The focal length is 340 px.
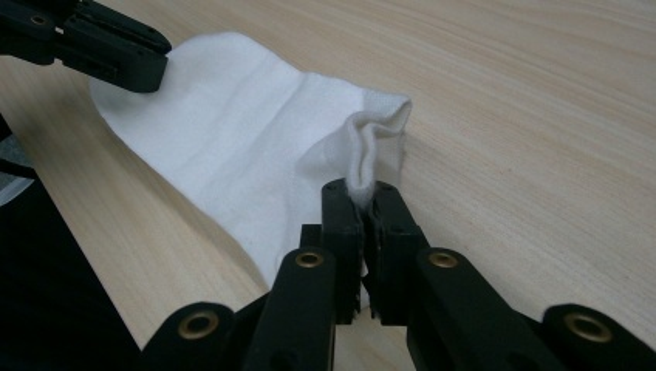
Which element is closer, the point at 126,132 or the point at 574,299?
the point at 574,299

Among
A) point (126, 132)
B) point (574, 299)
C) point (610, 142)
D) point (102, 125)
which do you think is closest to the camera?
point (574, 299)

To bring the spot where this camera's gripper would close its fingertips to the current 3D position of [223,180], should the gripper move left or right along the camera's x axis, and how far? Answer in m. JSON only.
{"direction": "left", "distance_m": 0.053}

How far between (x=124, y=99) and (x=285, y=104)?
9.1cm

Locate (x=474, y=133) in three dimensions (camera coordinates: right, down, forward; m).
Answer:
(0.070, -0.024, 0.159)

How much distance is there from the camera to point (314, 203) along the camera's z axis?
115mm

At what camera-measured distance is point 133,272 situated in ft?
0.52

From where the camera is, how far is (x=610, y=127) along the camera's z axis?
148 millimetres

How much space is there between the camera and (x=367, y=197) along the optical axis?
9.5 cm

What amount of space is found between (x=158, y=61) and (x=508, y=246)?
0.17m

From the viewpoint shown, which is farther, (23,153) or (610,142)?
(23,153)

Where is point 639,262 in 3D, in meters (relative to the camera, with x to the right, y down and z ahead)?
(0.114, 0.028, 0.122)

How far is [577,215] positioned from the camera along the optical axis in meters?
0.13

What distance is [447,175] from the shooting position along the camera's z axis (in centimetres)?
15.2

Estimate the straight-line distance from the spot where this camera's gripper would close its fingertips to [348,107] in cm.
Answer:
4.3

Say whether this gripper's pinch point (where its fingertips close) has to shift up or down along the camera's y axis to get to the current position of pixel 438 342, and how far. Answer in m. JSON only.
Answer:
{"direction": "down", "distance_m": 0.023}

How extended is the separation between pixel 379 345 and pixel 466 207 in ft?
0.22

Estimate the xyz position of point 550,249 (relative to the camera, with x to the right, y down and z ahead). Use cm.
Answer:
(8.7, 2.5, 13.0)

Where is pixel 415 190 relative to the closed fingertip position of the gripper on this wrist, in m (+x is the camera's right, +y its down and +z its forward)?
(0.031, -0.004, 0.040)

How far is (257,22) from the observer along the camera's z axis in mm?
229

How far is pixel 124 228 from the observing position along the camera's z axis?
17.3 centimetres

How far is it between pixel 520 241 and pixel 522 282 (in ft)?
0.05

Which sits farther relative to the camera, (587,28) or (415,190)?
(587,28)

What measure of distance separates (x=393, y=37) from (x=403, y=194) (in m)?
0.10

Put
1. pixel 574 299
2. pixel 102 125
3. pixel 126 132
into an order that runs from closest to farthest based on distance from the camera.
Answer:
pixel 574 299
pixel 126 132
pixel 102 125

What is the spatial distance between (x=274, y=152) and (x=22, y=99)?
22.8 centimetres

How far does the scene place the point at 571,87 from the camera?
0.16 m
